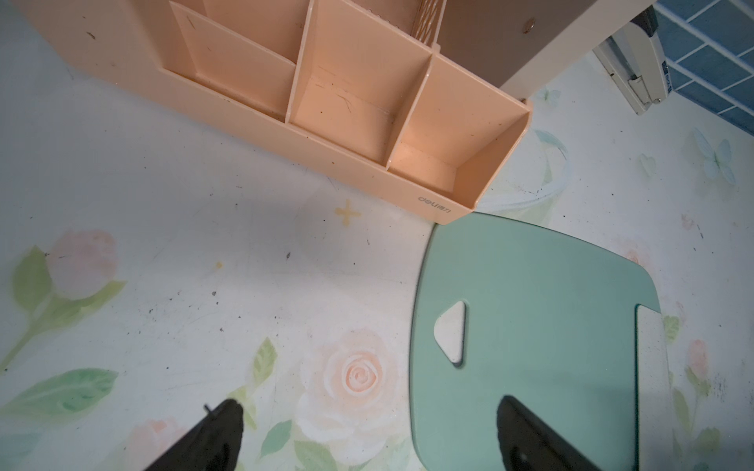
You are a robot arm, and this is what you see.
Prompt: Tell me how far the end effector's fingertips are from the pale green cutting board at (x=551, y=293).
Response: It's 0.286 metres.

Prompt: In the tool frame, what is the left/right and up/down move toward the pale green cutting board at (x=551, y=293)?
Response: Move the gripper 0.203 metres to the right and 0.091 metres down.

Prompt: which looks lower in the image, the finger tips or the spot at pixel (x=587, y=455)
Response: The spot at pixel (x=587, y=455) is lower in the image.

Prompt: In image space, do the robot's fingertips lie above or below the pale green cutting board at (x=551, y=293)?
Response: In the frame, the robot's fingertips are below the pale green cutting board at (x=551, y=293).

